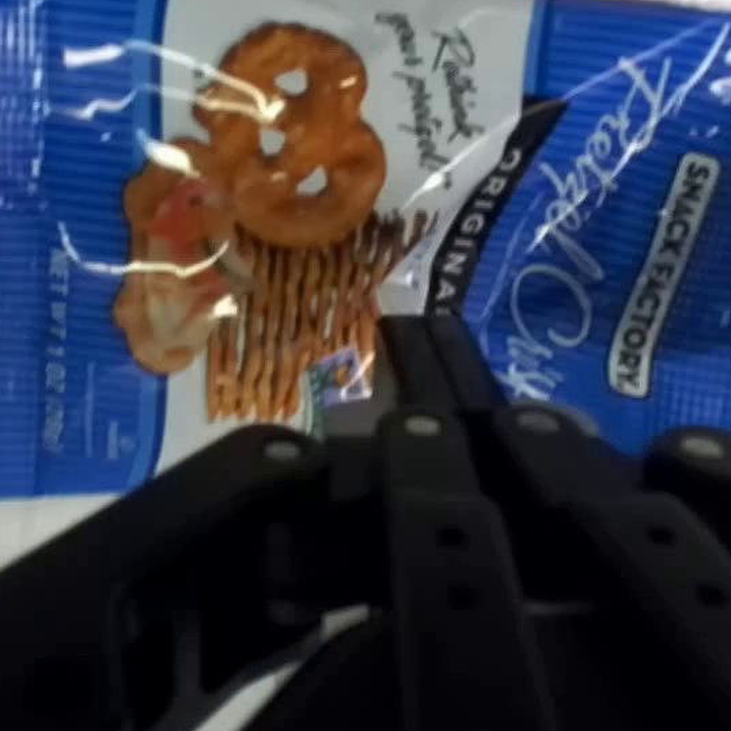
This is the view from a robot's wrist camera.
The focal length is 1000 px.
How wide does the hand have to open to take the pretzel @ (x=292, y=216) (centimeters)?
I'd put it at 3.0 cm.
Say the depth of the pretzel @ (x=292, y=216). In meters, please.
Roughly 0.211 m.
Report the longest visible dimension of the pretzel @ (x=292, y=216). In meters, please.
Around 0.047 m long.
